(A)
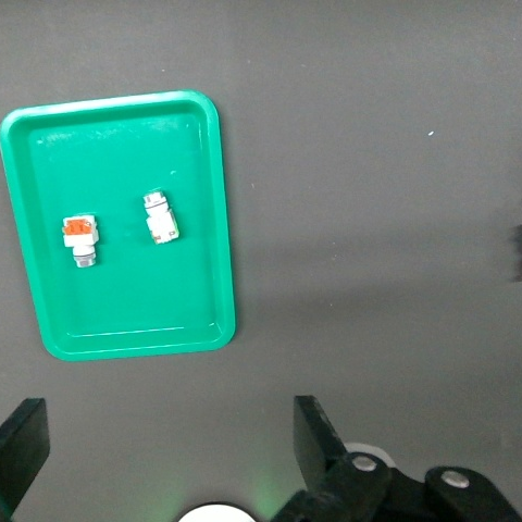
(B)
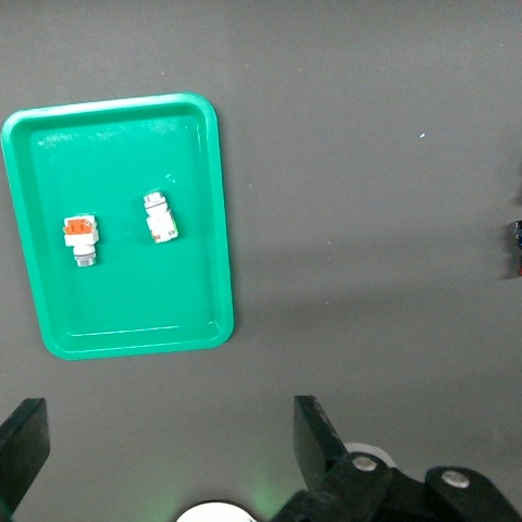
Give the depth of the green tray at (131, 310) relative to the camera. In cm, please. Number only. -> 59
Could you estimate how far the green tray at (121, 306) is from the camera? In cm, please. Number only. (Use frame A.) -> 58
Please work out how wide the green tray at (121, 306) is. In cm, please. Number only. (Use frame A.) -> 26
